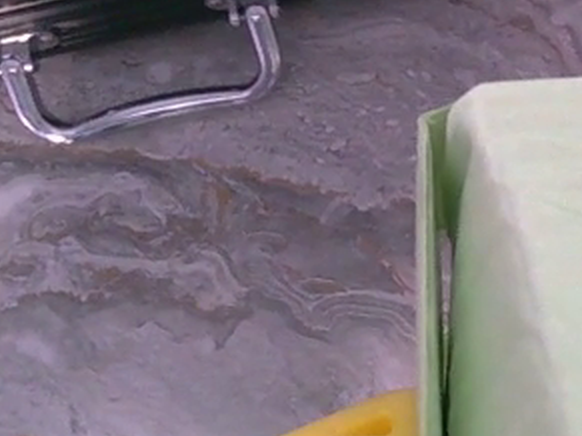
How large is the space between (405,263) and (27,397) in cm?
14.3

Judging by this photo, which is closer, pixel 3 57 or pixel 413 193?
pixel 413 193

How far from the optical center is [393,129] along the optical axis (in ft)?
1.002

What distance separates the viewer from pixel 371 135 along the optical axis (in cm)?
30.7

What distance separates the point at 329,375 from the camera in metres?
0.284

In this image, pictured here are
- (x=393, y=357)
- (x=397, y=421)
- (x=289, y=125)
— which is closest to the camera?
(x=397, y=421)

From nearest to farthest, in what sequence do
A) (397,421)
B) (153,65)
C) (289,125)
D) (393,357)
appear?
(397,421) → (393,357) → (289,125) → (153,65)

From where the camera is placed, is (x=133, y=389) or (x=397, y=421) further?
(x=133, y=389)

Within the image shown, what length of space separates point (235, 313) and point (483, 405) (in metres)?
0.225

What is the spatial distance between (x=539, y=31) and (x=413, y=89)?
0.057m

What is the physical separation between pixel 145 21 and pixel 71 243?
0.090m

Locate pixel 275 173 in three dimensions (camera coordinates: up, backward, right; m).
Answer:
(0.018, -0.311, -0.005)

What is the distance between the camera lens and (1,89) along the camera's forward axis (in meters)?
0.321

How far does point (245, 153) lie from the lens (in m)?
0.316

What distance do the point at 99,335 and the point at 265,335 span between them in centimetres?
6.1

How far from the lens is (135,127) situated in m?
0.330

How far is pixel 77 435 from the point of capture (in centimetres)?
29.9

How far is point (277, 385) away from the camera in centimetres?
28.7

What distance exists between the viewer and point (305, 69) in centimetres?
32.1

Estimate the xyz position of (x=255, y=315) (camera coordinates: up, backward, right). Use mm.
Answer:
(-35, -296, -12)

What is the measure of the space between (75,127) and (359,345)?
141mm

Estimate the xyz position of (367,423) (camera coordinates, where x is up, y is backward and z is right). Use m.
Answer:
(-0.021, -0.084, 0.008)

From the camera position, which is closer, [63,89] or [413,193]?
[413,193]
